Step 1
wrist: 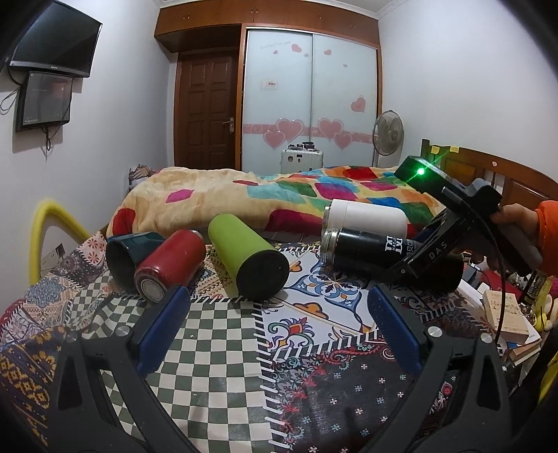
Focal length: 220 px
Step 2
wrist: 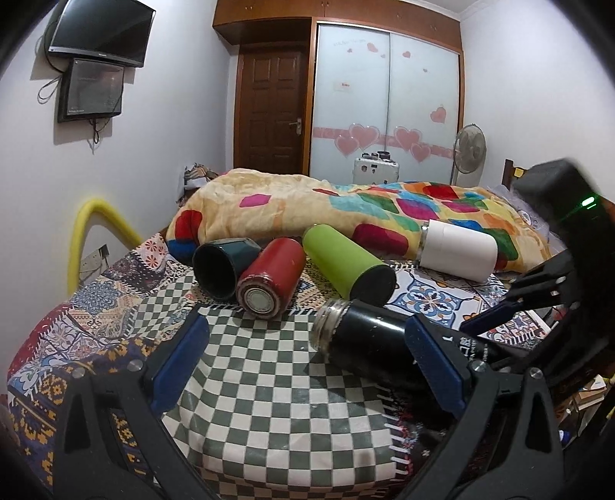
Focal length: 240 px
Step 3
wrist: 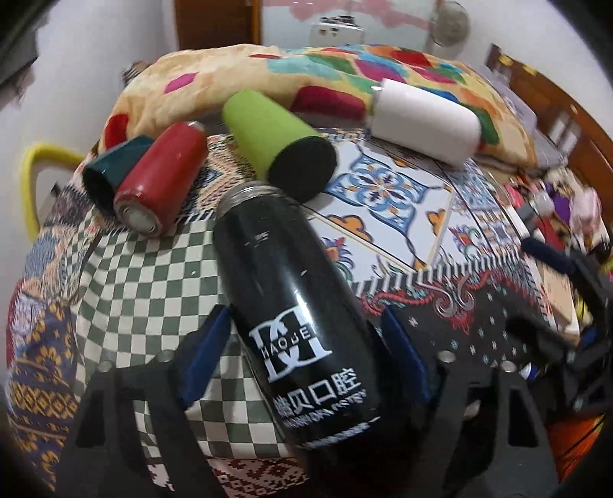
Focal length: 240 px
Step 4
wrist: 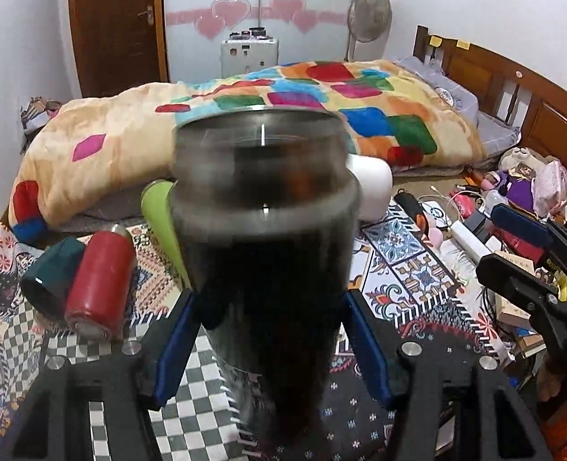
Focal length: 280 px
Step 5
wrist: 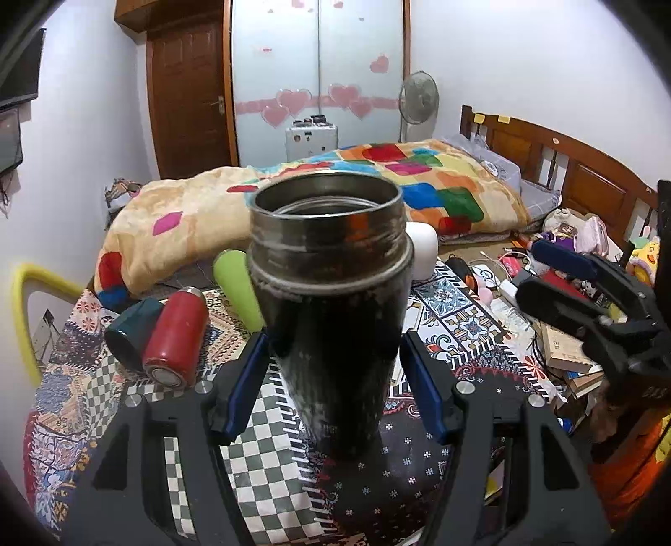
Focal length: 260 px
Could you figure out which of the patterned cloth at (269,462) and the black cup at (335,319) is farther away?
patterned cloth
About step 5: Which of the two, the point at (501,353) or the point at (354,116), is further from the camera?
point at (354,116)
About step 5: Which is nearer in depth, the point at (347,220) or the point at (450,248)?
point at (347,220)
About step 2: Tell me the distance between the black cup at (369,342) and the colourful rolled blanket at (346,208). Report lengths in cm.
51.6
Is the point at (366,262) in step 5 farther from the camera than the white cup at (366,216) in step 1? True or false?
false
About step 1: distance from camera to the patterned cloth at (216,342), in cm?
17.8
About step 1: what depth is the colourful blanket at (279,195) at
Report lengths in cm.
64.6
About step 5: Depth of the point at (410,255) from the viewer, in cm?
8.3
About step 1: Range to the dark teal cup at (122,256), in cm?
22.6
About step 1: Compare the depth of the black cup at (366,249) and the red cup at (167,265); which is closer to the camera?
red cup
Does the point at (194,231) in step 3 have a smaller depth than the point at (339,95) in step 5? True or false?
true
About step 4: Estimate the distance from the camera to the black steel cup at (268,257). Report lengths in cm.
7.3
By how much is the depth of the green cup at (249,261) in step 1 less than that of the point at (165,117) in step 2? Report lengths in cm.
108.8
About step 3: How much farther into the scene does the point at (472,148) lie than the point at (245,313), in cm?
11.2
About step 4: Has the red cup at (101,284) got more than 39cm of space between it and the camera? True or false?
false
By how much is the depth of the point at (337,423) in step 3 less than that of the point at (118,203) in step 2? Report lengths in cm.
93.8
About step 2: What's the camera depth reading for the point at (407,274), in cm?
36.2
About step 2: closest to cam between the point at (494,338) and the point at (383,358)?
point at (383,358)
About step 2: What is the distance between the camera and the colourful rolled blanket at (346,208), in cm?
64.1
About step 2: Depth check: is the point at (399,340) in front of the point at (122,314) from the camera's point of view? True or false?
true
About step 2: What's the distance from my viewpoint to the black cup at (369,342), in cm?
16.0
